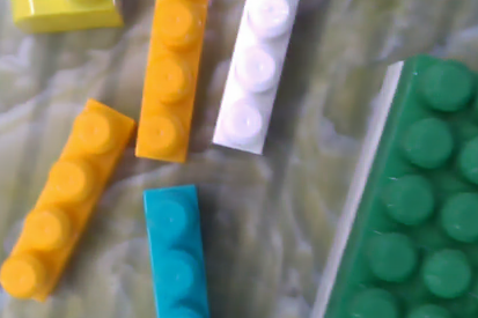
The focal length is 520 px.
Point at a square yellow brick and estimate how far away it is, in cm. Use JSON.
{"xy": [52, 9], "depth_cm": 29.7}
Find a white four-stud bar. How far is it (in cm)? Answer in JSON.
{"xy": [271, 6], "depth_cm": 30.0}
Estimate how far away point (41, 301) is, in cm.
32.5
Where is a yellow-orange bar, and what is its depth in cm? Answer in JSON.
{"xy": [181, 9], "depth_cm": 29.8}
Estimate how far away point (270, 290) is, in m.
0.345
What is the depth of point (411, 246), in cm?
28.1
